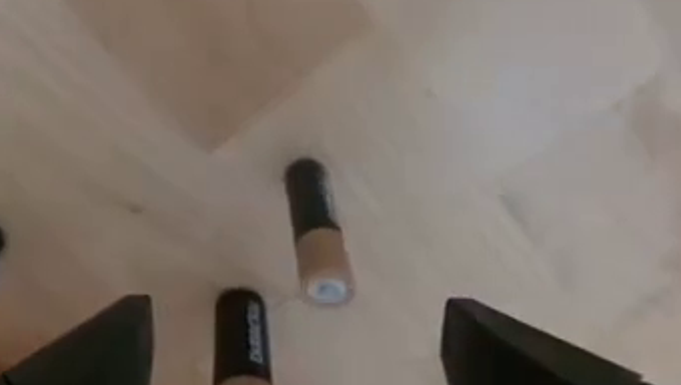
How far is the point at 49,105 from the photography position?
0.131m

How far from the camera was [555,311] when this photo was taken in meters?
0.186

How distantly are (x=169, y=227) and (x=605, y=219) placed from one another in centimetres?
10.6

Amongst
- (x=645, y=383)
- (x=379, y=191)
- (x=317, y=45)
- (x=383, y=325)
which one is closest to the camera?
(x=645, y=383)

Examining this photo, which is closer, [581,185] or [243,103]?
[243,103]

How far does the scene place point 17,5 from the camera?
12.0 cm

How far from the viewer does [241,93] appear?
13.7 cm

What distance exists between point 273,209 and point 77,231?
0.156ft

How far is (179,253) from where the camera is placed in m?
0.156

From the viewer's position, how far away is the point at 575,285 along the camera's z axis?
7.16 inches

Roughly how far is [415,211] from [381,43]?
44 mm

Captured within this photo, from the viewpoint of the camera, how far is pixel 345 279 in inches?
4.67

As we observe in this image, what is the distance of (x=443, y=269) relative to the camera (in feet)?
0.567

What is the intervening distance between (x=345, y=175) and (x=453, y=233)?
3.3 centimetres

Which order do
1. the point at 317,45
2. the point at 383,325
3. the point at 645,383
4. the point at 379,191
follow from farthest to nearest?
the point at 383,325 → the point at 379,191 → the point at 317,45 → the point at 645,383

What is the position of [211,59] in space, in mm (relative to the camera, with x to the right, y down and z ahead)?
(-27, -28, 132)

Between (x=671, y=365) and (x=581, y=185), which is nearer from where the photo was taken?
(x=581, y=185)

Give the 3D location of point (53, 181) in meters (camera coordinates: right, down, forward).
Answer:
(-0.066, -0.003, 0.141)

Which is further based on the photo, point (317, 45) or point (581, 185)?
point (581, 185)

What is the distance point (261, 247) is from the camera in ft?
0.525

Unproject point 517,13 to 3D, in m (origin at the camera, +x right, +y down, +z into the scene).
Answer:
(0.035, -0.036, 0.138)

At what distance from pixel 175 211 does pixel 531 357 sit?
92 mm

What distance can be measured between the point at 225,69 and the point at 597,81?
80mm
